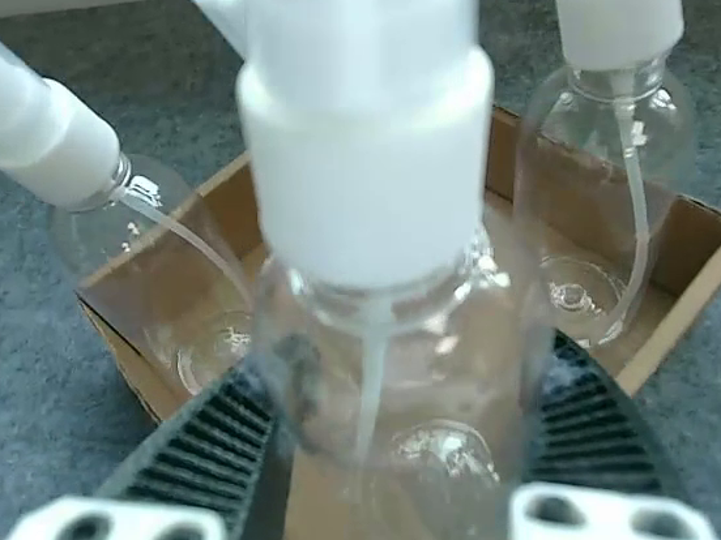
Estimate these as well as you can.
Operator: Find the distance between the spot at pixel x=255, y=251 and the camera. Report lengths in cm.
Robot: 24.9 cm
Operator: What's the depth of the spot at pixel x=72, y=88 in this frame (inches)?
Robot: 14.0 in
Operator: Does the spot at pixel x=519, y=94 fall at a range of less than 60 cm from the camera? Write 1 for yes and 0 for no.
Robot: 1
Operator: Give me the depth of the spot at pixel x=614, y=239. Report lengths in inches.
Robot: 6.5 in
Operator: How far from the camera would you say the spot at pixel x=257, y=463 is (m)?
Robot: 0.095 m
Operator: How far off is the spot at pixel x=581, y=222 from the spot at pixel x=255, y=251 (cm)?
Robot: 13.7 cm
